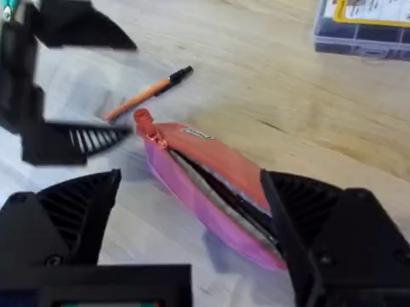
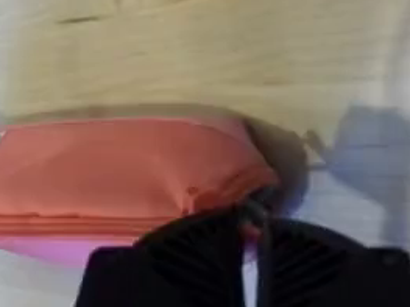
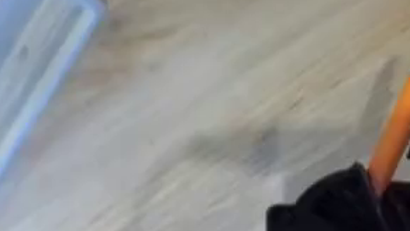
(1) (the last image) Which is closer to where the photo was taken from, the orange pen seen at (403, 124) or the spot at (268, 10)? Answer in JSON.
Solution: {"estimate": "orange pen seen at (403, 124)"}
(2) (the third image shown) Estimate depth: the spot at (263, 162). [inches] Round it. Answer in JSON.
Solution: {"estimate_in": 13}
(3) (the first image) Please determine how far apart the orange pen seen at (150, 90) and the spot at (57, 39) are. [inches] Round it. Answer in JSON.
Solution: {"estimate_in": 6}
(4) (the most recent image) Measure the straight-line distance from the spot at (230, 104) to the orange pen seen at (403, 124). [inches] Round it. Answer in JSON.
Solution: {"estimate_in": 7}
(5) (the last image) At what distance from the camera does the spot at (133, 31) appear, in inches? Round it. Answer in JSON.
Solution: {"estimate_in": 15}
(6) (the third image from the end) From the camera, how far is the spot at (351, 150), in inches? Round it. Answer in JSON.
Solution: {"estimate_in": 14}
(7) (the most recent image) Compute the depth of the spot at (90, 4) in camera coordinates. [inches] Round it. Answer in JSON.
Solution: {"estimate_in": 14}
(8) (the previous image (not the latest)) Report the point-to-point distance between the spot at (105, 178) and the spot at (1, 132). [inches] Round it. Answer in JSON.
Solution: {"estimate_in": 4}
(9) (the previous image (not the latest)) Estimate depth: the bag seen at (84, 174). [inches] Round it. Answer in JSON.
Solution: {"estimate_in": 10}
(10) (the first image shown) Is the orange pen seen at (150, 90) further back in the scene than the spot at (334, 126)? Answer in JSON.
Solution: {"estimate": true}
